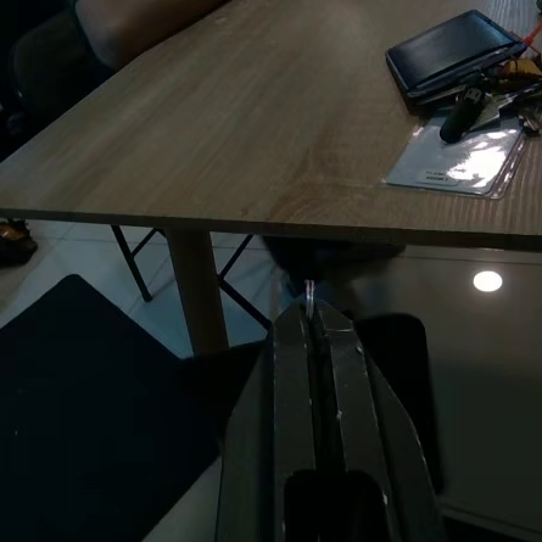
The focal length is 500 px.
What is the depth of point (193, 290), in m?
0.587
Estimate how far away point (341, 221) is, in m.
0.244
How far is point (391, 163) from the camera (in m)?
0.268
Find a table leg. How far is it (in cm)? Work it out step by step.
Position in the image: (214, 334)
Edges: (179, 293), (217, 284)
Apparent size = √((217 − 179)² + (293 − 284)²) = 39 px
True size ≈ 4.6 cm
Depth = focal length × true size / apparent size = 500 × 4.6 / 39 = 59.0 cm
